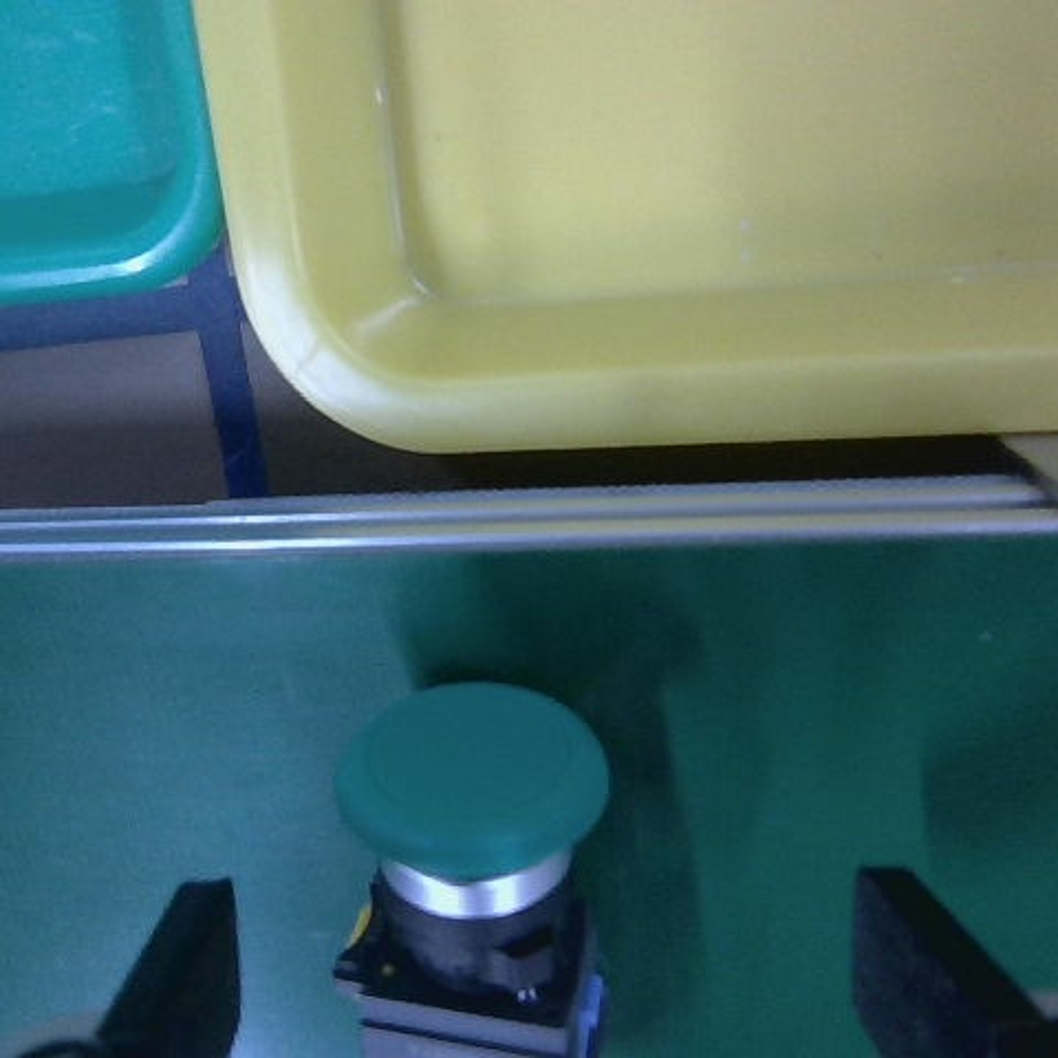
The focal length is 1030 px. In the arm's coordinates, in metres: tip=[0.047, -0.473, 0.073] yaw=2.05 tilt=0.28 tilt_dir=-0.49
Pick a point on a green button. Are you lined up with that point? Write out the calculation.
Green button: at (470, 781)
Going straight down, the gripper lands at: (538, 897)
Error right in the picture: about -0.008 m
Error up in the picture: about 0.026 m
Picture right, in the arm's axes = (cos(yaw), sin(yaw)) = (cos(2.05), sin(2.05)) = (-0.461, 0.887)
Picture up, in the arm's axes = (-sin(yaw), cos(yaw)) = (-0.887, -0.461)
Move = error right * picture right + error up * picture up = -0.008 * (-0.461, 0.887) + 0.026 * (-0.887, -0.461) = (-0.019, -0.019) m
Target = tip + move = (0.047, -0.473) + (-0.019, -0.019) = (0.028, -0.492) m
Distance to move = sqrt((-0.019)^2 + (-0.019)^2) = 0.027 m
Lined up (within 0.02 m)? 0.027 >= 0.02, so no
